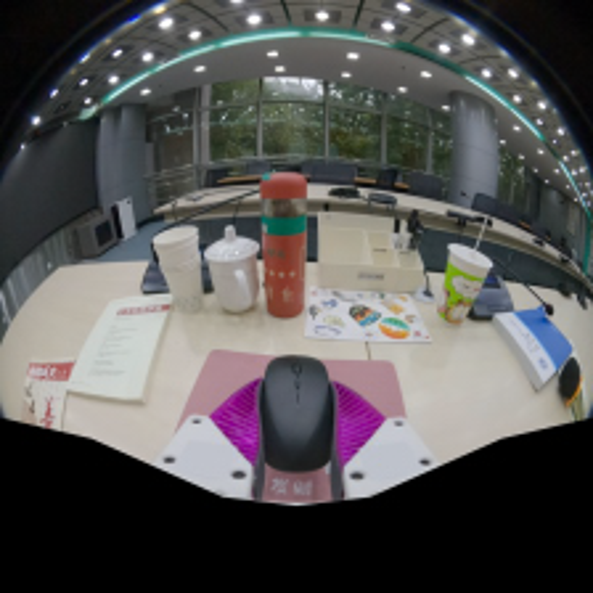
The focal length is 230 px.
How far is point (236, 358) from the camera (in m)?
0.31
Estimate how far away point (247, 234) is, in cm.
192.3
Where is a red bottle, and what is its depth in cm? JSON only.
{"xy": [281, 194], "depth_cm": 28.2}
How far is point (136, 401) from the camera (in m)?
0.22
